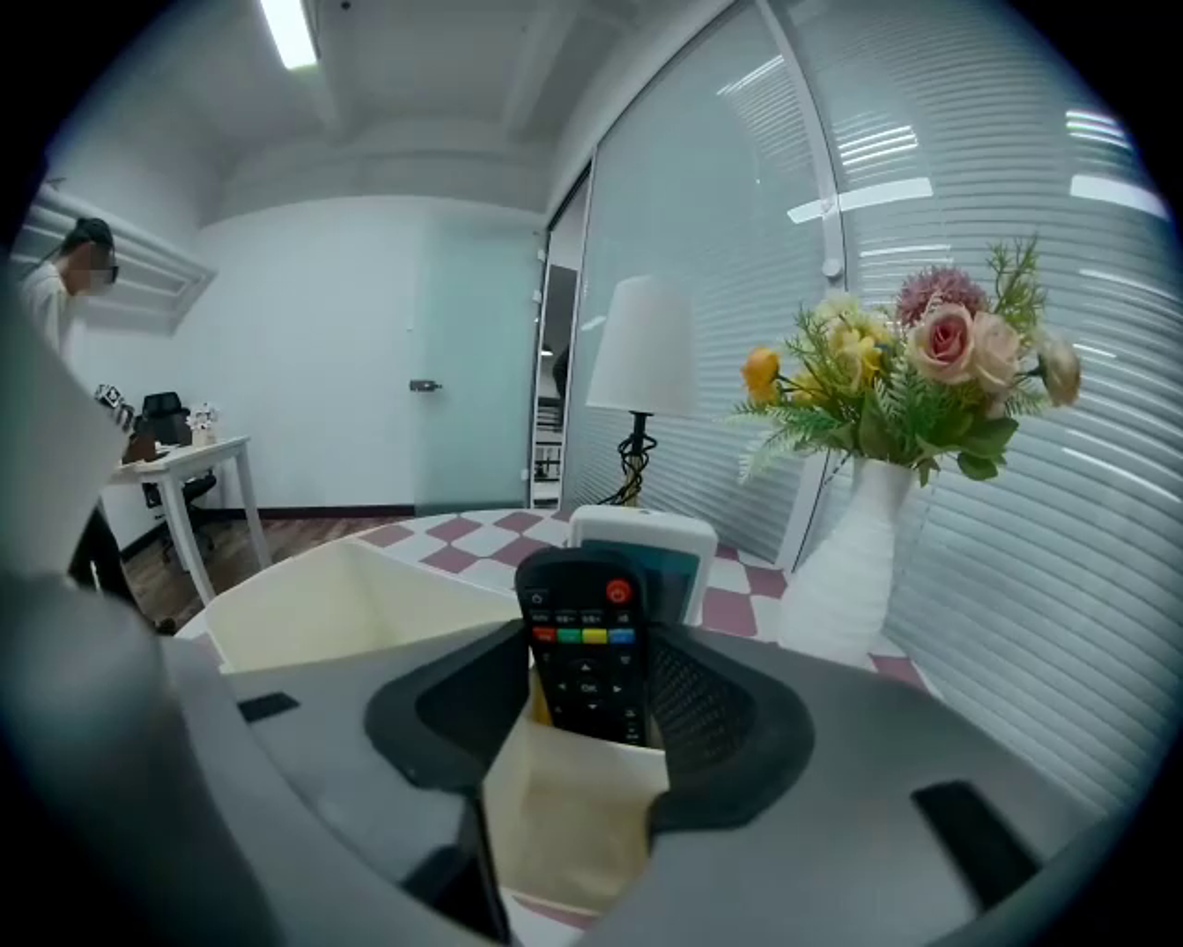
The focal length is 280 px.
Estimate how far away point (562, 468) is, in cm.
138.9
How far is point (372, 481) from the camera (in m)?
1.813
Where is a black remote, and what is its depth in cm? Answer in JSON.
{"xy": [581, 600], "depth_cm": 8.9}
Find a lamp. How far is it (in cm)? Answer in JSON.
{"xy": [642, 372], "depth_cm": 31.3}
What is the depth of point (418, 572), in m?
0.158
